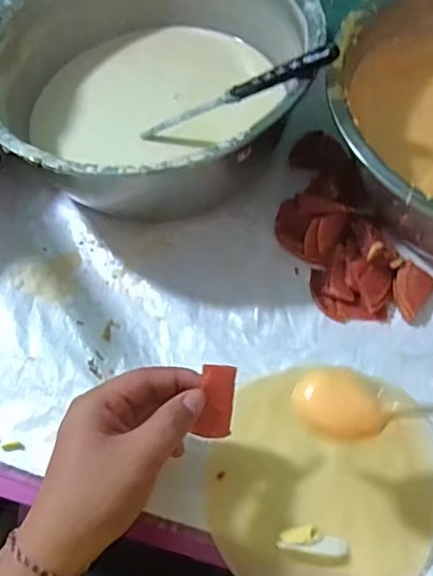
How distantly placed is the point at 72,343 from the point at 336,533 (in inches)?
9.84

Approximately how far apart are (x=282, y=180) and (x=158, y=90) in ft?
0.531

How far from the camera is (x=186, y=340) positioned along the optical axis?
1.545ft

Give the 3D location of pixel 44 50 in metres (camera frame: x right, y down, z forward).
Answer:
(-0.176, -0.243, 0.567)

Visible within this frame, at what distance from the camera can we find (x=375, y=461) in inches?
16.20

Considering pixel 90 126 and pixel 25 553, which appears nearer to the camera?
pixel 25 553

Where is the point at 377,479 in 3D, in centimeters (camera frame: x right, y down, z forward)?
(11.5, 13.6, 40.6)

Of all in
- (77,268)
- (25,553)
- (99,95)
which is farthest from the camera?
(99,95)

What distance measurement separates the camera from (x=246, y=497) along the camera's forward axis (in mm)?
408

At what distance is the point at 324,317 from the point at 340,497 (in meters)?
0.142

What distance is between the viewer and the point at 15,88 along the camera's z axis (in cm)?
55.4

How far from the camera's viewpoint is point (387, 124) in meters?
0.500

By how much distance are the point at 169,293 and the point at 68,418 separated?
6.73 inches

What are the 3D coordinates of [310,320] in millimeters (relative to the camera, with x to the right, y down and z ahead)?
(79, 27, 472)

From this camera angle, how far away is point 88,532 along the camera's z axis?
1.043ft

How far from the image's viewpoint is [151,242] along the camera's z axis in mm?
524

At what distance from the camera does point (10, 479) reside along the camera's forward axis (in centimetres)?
43.0

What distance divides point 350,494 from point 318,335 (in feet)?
0.404

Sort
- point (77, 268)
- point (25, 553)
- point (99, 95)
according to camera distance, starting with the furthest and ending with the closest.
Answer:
1. point (99, 95)
2. point (77, 268)
3. point (25, 553)

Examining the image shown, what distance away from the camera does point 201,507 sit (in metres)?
0.405

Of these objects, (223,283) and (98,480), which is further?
(223,283)

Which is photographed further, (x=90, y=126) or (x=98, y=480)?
(x=90, y=126)

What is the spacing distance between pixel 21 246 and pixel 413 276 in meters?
0.354
